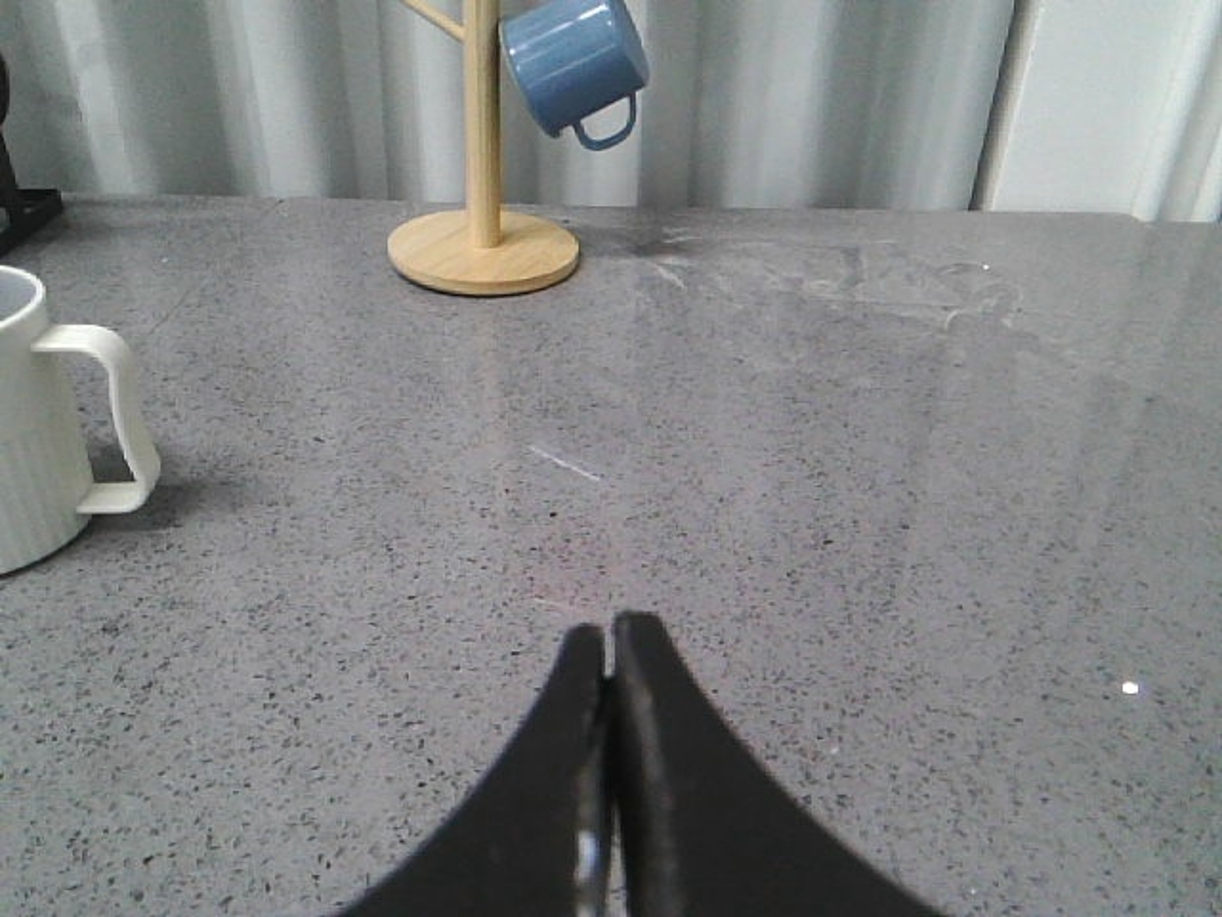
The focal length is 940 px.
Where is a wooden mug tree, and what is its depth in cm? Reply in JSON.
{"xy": [482, 249], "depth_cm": 61.7}
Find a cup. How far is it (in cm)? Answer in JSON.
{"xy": [52, 495], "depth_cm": 35.2}
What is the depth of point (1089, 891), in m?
0.26
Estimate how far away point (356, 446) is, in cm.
43.5
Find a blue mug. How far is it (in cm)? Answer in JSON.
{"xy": [575, 52], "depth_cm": 52.7}
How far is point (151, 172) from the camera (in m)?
0.73
